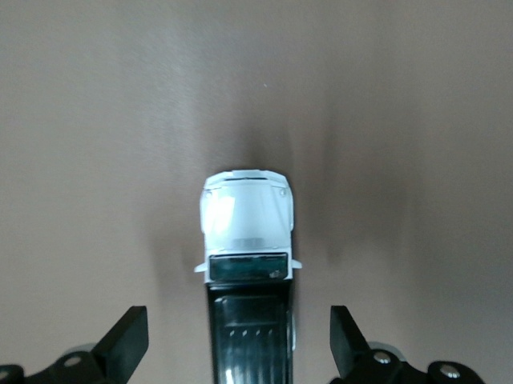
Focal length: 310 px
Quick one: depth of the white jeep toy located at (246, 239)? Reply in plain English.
16.3 cm or so.
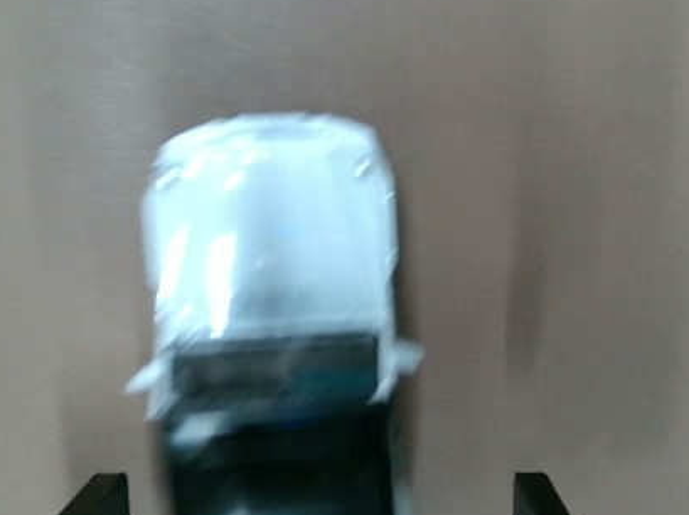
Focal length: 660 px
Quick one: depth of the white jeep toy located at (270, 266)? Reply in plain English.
14.6 cm or so.
